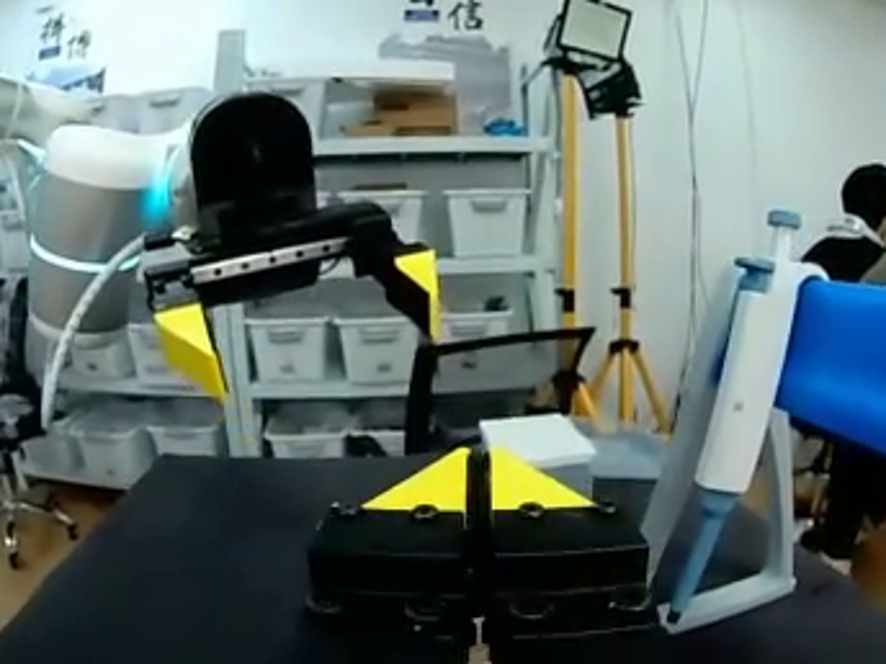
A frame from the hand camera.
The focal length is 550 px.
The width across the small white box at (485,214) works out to 0.258 meters.
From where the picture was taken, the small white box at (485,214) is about 1.855 meters away.
